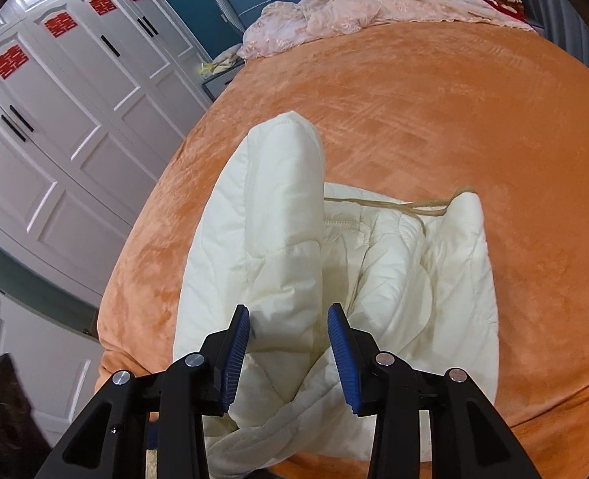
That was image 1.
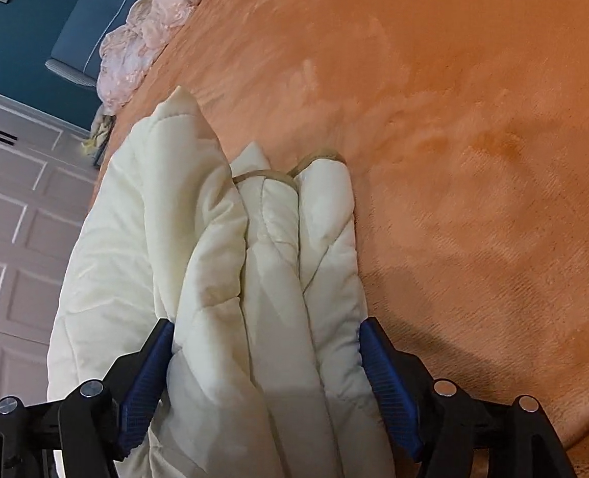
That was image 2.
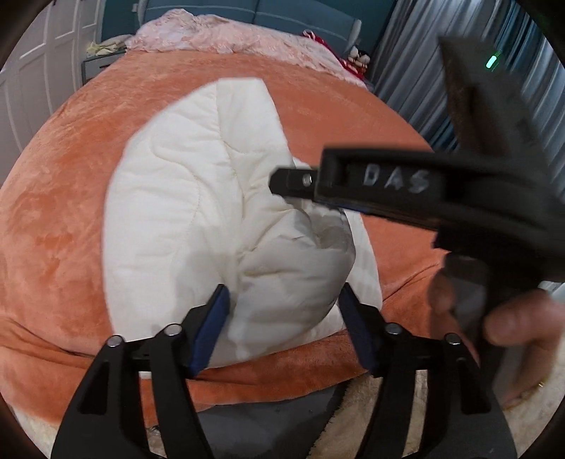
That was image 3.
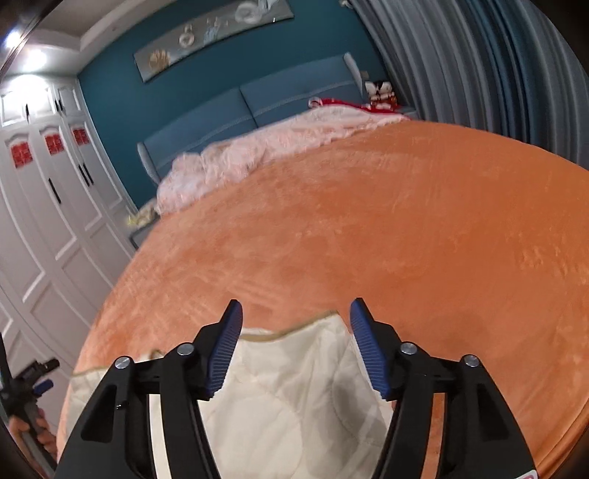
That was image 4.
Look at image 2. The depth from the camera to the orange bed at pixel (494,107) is 10.3cm.
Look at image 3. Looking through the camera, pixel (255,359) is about 21.8cm away.
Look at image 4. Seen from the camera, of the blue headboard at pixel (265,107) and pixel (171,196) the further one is the blue headboard at pixel (265,107).
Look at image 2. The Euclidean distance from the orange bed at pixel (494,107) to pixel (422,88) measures 4.0cm.
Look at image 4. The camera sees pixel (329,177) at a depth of 72.7cm.
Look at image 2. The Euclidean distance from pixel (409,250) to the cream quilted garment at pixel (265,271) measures 5.5cm.
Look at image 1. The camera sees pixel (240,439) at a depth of 9.2cm.
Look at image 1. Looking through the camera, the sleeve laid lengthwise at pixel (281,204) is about 13.9cm away.
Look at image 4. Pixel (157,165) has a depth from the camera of 153.6cm.
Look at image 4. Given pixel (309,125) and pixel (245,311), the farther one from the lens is pixel (309,125).
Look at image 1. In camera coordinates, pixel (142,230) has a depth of 55.6cm.
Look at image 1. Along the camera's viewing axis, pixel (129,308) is 40.6cm out.
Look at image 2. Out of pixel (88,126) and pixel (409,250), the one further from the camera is pixel (88,126).
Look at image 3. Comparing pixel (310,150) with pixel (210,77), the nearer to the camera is pixel (310,150).
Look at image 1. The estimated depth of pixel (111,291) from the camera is 48.0cm.
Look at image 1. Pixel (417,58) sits 52.0cm from the camera.
